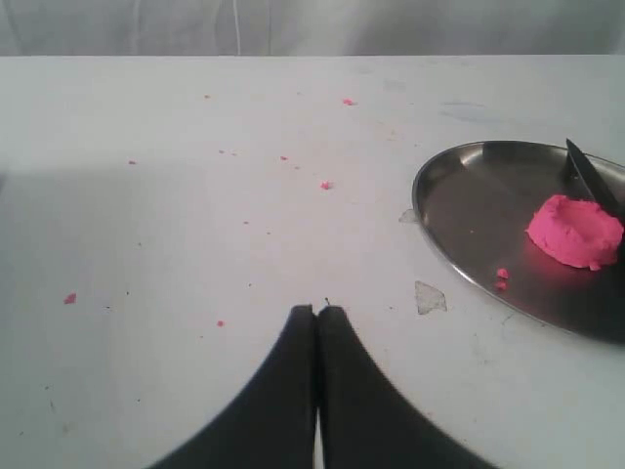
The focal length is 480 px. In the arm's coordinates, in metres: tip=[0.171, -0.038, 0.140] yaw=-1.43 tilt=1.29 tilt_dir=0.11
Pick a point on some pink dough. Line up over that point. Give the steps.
Pink dough: at (571, 230)
Spot straight below the gripper: below the picture
Offset right in the picture ≈ 0.213 m
Offset up in the picture ≈ 0.216 m
Picture right, in the arm's axes = (cos(yaw), sin(yaw)) = (cos(-1.43), sin(-1.43)) = (0.140, -0.990)
Picture up, in the arm's axes = (-sin(yaw), cos(yaw)) = (0.990, 0.140)
Move = offset right × picture right + offset up × picture up = 0.213 × (0.140, -0.990) + 0.216 × (0.990, 0.140) = (0.244, -0.181) m
Target = tip + move = (0.171, -0.038) + (0.244, -0.181) = (0.415, -0.219) m
Length of the move = √(0.244² + (-0.181)²) = 0.304 m
Lined up before moving (within 0.02 m)? 0.304 ≥ 0.02, so no
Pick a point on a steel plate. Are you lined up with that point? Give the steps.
Steel plate: at (479, 192)
Spot straight below the gripper: below the picture
Offset right in the picture ≈ 0.169 m
Offset up in the picture ≈ 0.292 m
Picture right, in the arm's axes = (cos(yaw), sin(yaw)) = (cos(-1.43), sin(-1.43)) = (0.140, -0.990)
Picture up, in the arm's axes = (-sin(yaw), cos(yaw)) = (0.990, 0.140)
Move = offset right × picture right + offset up × picture up = 0.169 × (0.140, -0.990) + 0.292 × (0.990, 0.140) = (0.313, -0.126) m
Target = tip + move = (0.171, -0.038) + (0.313, -0.126) = (0.484, -0.164) m
Length of the move = √(0.313² + (-0.126)²) = 0.337 m
Lined up (within 0.02 m)? 0.337 ≥ 0.02, so no
